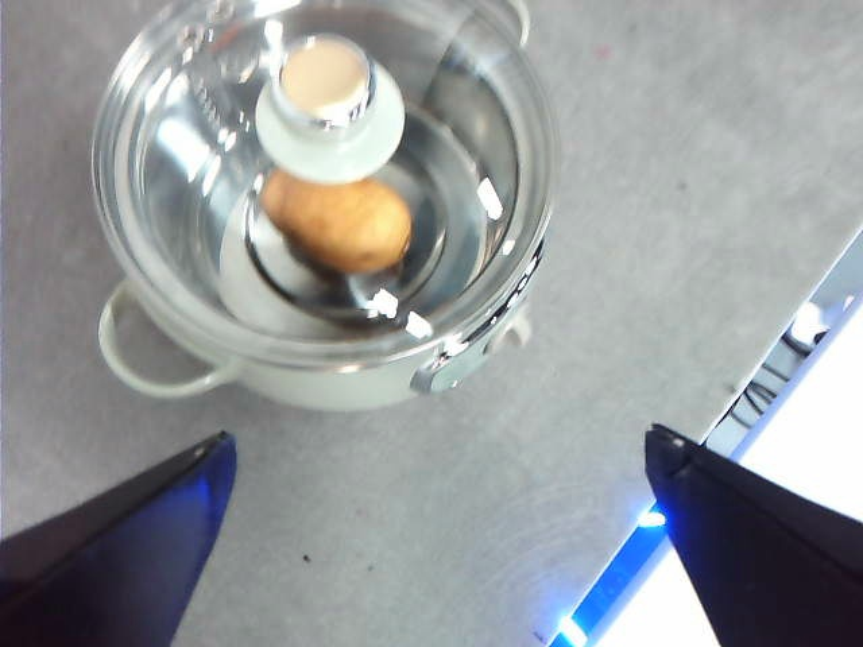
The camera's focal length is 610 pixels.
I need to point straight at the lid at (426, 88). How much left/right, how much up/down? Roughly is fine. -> Left: 1 centimetre, up: 8 centimetres
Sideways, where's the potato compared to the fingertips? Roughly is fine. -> Left: 5 centimetres
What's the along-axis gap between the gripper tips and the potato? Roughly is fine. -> About 23 centimetres
